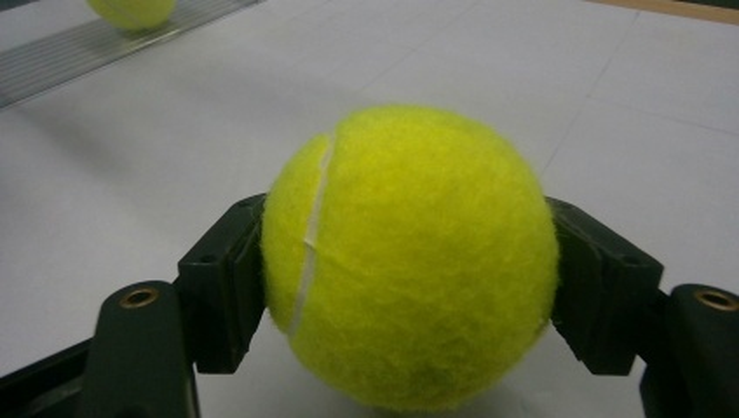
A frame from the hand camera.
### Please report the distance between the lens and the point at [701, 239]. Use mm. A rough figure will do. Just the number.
152

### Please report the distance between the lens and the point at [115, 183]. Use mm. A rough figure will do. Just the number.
189

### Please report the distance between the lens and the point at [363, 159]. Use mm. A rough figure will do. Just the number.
54

